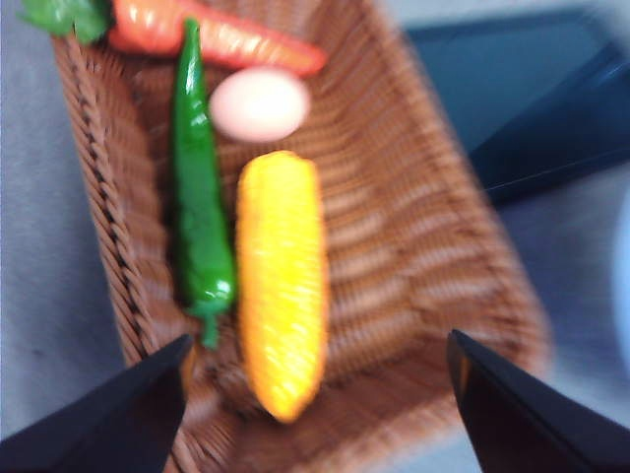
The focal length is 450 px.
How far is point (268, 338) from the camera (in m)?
0.223
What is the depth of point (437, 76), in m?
0.381
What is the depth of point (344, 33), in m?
0.317
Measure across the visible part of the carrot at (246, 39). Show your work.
Actual span ≈ 14.7 cm
Edge pixels: (115, 18), (324, 53)
Apparent span = sqrt((324 - 115)^2 + (53 - 18)^2) = 212 px
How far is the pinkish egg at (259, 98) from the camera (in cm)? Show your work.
Actual span ≈ 4.6 cm
Edge pixels: (259, 67), (259, 142)
Apparent span = 142 - 67 = 75 px
Depth = focal length * actual span / apparent span = 450 * 4.6 / 75 = 27.6 cm
